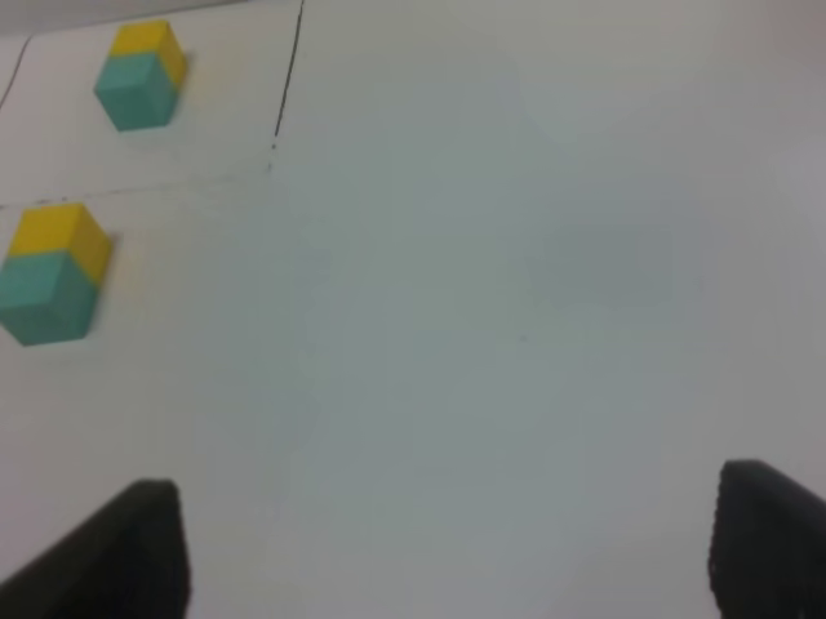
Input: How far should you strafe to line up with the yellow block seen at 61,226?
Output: Left by 21 cm
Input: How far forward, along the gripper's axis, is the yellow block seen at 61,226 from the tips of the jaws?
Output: 38 cm
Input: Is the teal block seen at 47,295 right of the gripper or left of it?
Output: Left
